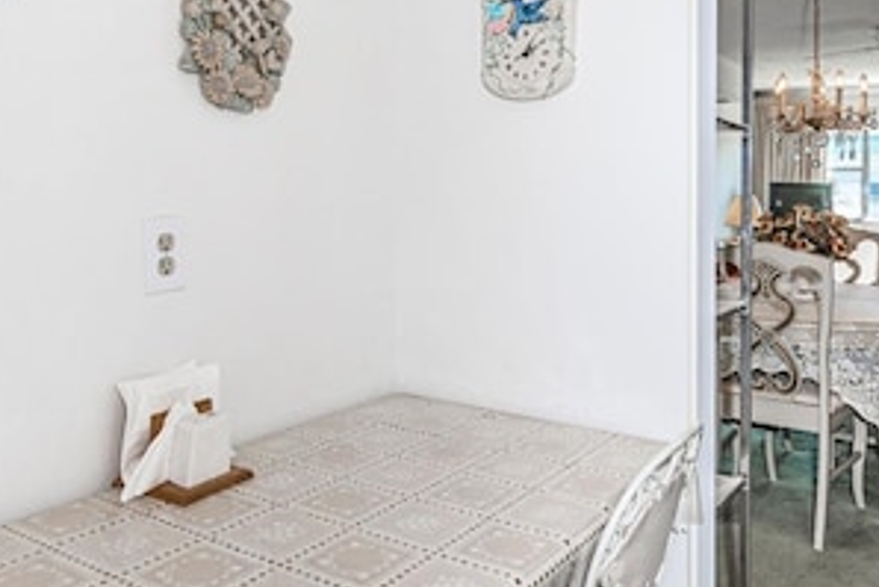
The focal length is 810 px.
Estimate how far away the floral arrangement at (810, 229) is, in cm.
319.1
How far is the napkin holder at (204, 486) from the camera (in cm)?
134.8
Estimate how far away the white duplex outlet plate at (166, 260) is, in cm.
149.2
